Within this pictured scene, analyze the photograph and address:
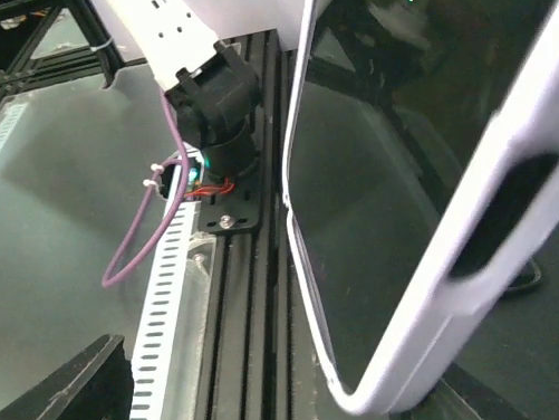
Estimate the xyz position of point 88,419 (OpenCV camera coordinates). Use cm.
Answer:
(-3.4, 3.7, 7.5)

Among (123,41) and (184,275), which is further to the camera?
(123,41)

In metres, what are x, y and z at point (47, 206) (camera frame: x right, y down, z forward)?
(-0.319, -0.005, 0.574)

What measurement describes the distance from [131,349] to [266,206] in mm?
202

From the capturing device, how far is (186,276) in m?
0.451

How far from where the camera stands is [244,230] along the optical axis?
466 millimetres

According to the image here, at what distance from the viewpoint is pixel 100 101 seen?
0.713m

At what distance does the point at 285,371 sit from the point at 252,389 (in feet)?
0.101

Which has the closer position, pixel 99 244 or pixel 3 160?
pixel 99 244

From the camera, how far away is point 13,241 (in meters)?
0.544

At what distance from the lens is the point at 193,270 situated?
0.454 metres

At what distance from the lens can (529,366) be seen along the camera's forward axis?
337 mm

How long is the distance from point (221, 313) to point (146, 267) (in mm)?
109

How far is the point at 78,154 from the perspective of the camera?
632mm

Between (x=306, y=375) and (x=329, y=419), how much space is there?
0.312 metres

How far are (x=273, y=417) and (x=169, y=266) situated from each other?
0.191 meters

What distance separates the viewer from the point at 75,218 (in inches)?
21.46

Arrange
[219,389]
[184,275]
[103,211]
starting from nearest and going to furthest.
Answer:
1. [219,389]
2. [184,275]
3. [103,211]

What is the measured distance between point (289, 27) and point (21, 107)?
0.507 m

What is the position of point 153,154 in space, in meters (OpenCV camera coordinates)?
(-0.174, -0.076, 0.590)

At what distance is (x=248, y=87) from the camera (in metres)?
0.423

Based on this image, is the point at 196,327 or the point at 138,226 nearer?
the point at 196,327

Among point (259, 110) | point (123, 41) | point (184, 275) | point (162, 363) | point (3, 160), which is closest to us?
point (162, 363)
